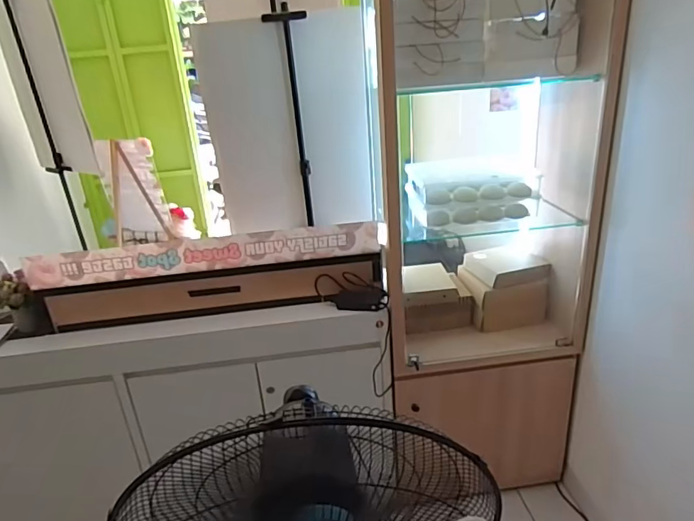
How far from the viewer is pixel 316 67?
1.719m

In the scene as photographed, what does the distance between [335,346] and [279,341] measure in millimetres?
170

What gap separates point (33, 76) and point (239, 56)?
115.8 centimetres

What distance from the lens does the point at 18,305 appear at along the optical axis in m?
1.432

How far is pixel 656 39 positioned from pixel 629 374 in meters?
0.867

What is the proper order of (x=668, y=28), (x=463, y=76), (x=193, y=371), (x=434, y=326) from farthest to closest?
(x=434, y=326) → (x=193, y=371) → (x=463, y=76) → (x=668, y=28)

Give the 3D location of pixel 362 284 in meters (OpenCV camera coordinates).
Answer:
(0.046, 0.073, 1.465)

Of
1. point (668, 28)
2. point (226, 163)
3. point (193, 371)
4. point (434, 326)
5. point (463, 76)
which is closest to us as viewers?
point (668, 28)

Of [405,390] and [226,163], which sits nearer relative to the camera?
[405,390]

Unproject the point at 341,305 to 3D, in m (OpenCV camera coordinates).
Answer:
(-0.016, 0.135, 1.474)

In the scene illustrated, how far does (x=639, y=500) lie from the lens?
1.374 metres

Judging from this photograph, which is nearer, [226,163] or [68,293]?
[68,293]

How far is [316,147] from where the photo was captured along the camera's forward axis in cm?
183.4

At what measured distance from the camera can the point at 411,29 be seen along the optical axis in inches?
48.48

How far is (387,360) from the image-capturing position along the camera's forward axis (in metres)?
1.475

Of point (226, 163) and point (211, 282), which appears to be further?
point (226, 163)

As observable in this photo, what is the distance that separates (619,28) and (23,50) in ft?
8.092

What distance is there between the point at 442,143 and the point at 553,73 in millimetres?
1075

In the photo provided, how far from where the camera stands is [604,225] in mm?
1366

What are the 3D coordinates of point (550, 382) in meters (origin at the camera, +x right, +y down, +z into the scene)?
(0.649, 0.389, 1.567)

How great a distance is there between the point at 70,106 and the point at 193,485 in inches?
95.29

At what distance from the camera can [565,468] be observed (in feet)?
5.634

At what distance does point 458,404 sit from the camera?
1.552 m
